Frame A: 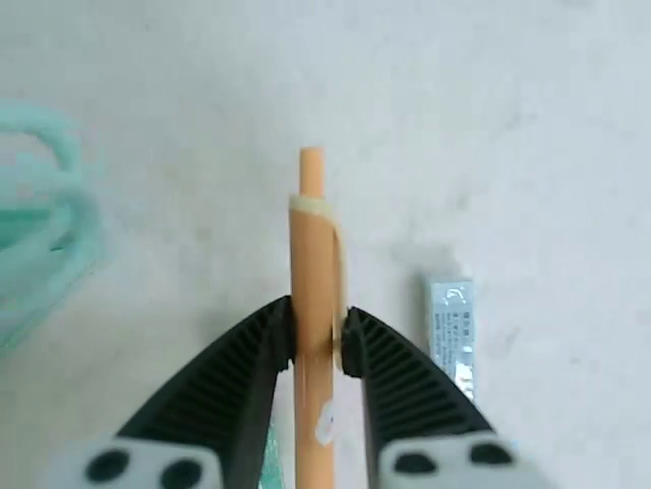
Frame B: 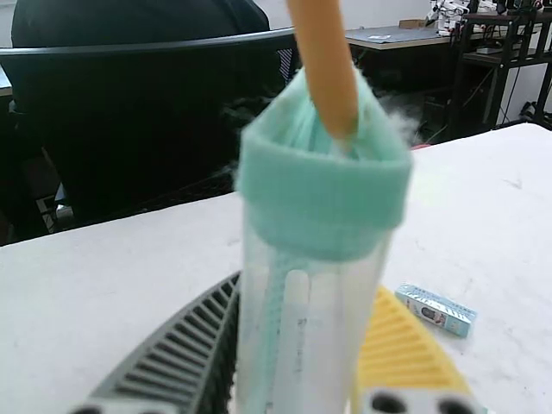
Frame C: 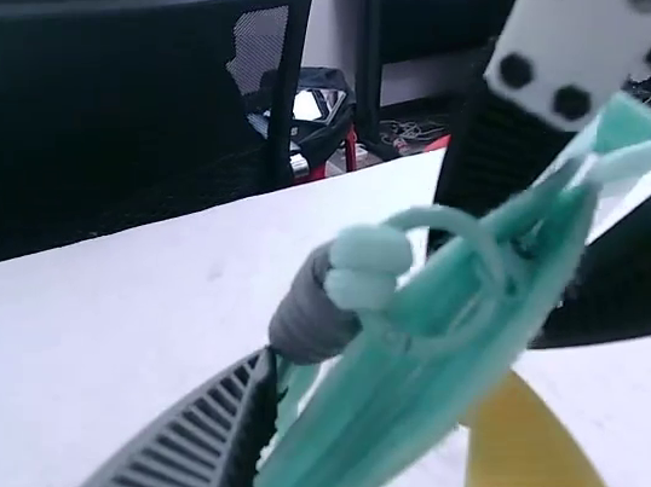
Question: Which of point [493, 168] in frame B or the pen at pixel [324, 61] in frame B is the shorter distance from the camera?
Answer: Between point [493, 168] in frame B and the pen at pixel [324, 61] in frame B, the one more in the foreground is the pen at pixel [324, 61] in frame B.

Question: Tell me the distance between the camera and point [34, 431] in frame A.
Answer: The distance between the lens and point [34, 431] in frame A is 7.6 in.

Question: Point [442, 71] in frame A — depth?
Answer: Looking through the camera, point [442, 71] in frame A is about 6.9 in away.

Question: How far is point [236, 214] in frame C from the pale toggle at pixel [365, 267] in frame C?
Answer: The straight-line distance between point [236, 214] in frame C and the pale toggle at pixel [365, 267] in frame C is 16.6 in.

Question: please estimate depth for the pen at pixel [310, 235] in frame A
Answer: The camera sees the pen at pixel [310, 235] in frame A at a depth of 4.8 in.

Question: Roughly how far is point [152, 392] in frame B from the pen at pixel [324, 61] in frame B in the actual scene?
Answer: In the real scene, point [152, 392] in frame B and the pen at pixel [324, 61] in frame B are separated by 3.0 in, point to point.

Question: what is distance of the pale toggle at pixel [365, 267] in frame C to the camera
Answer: In camera coordinates, the pale toggle at pixel [365, 267] in frame C has a depth of 4.0 in.

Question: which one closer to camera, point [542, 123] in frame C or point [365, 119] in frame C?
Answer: Between point [542, 123] in frame C and point [365, 119] in frame C, the one more in the foreground is point [542, 123] in frame C.

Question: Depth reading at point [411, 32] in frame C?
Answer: Point [411, 32] in frame C lies at roughly 84.8 in from the camera.

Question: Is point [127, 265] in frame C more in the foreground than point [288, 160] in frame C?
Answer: yes

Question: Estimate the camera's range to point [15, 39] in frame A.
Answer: The image puts point [15, 39] in frame A at a depth of 6.6 in.

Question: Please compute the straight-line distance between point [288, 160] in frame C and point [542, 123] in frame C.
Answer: Measured point to point, point [288, 160] in frame C and point [542, 123] in frame C are 31.1 in apart.

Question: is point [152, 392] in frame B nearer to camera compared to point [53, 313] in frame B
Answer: yes

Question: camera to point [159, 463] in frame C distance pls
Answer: Relative to the camera, point [159, 463] in frame C sits at a depth of 3.5 in.

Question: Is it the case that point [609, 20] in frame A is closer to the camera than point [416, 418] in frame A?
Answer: no

